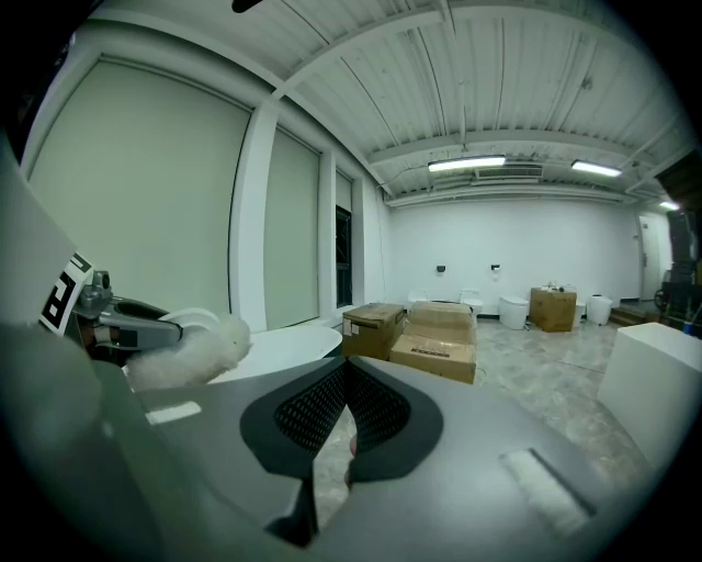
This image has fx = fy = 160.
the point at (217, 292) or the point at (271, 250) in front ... the point at (217, 292)
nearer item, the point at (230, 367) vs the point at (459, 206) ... the point at (230, 367)
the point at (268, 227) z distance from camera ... 134 centimetres
